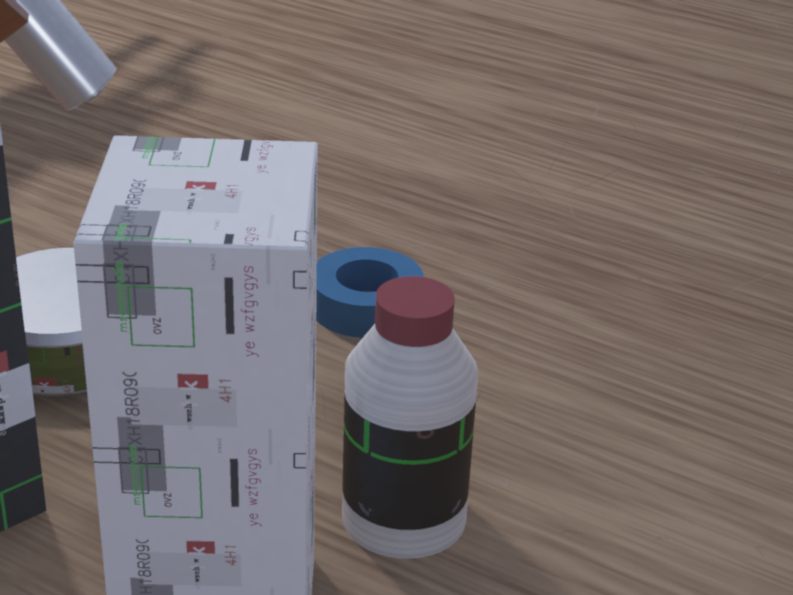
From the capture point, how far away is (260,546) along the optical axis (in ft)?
1.577

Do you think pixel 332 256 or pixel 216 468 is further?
pixel 332 256

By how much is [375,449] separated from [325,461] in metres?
0.081

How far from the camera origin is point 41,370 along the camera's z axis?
0.652 metres

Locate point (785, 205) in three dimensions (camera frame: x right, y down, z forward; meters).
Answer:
(0.231, -0.055, 0.853)

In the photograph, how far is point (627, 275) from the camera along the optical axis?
777 mm

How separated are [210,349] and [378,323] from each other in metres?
0.118

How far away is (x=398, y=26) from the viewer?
3.519 ft

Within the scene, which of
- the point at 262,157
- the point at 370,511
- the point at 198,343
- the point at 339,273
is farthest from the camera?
the point at 339,273

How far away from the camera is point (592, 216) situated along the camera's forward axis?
83.3 cm

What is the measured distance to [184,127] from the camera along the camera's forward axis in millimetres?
913

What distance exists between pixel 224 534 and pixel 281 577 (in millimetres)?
26

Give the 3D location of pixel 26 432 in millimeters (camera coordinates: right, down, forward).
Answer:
(-147, 54, 571)

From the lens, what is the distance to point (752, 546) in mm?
595

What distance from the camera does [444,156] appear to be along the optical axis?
891 millimetres

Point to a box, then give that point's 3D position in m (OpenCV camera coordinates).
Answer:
[202,364], at (-0.059, 0.020, 0.441)

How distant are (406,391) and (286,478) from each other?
89 millimetres

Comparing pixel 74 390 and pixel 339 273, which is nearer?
pixel 74 390
